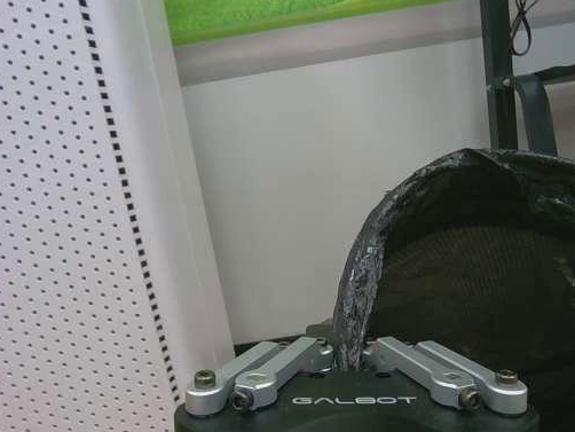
For pixel 337,130 and pixel 519,166, how much farther from the camera is the first?
[A] 2.448 m
[B] 1.391 m
[C] 0.791 m
=> [C]
Does pixel 301,301 fall at a range of less than 0.48 m from the camera?
[A] Yes
[B] No
=> [B]
Depth of pixel 84,151 from the viewer?
[A] 1.026 m
[B] 0.519 m
=> [B]
I'm checking: pixel 422,132 further than 1.4 m from the camera?
[A] Yes
[B] No
=> [B]
